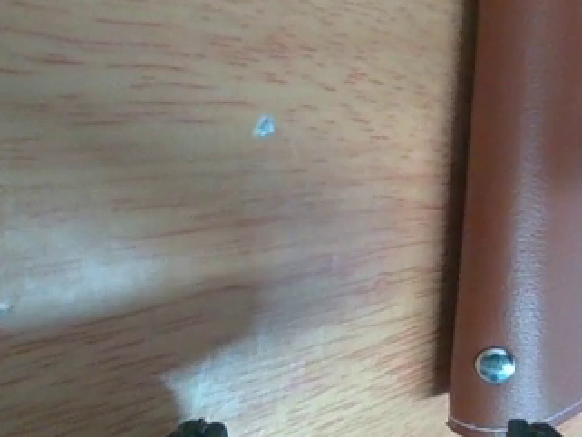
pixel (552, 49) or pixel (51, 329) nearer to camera Pixel (51, 329).
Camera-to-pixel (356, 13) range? 3.9 inches.
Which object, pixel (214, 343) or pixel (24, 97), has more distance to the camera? Pixel (214, 343).
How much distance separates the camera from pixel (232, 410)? 4.1 inches.
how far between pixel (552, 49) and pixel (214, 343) 2.7 inches.
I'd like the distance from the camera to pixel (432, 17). 4.3 inches.
